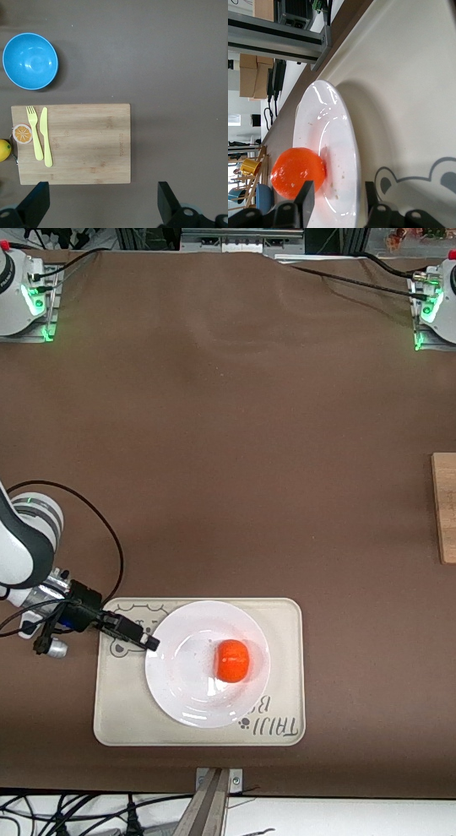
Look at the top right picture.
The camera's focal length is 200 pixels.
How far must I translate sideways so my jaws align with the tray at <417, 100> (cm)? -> right 6.2
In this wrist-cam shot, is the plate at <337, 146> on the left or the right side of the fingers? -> left
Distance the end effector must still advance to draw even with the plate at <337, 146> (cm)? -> 11.2
